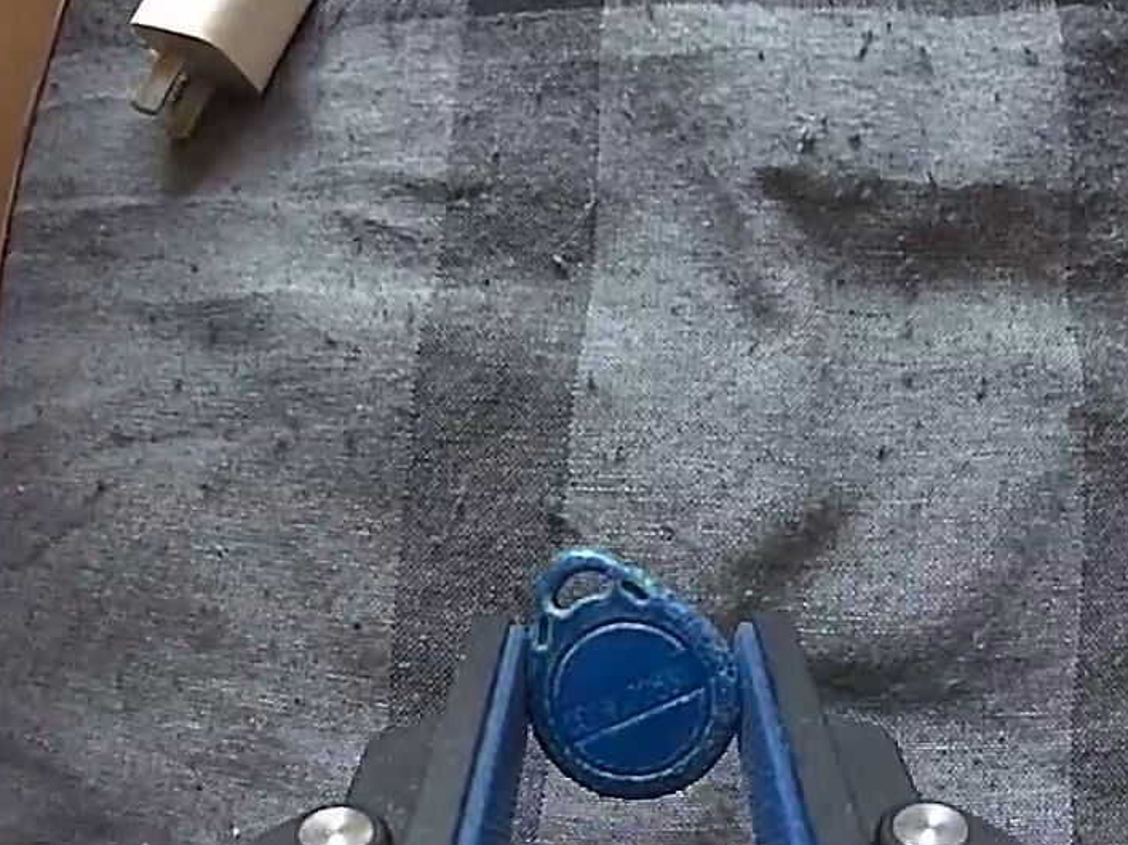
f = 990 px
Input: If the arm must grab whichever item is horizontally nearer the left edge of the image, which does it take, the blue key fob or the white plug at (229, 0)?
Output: The white plug
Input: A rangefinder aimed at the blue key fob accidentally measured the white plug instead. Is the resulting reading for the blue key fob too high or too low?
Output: Too high
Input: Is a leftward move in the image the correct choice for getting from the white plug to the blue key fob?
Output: No
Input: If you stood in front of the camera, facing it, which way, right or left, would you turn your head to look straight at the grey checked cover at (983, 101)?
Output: Left
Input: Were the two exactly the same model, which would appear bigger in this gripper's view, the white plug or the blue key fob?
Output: The blue key fob
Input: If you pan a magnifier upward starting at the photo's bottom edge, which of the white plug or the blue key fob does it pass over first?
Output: The blue key fob
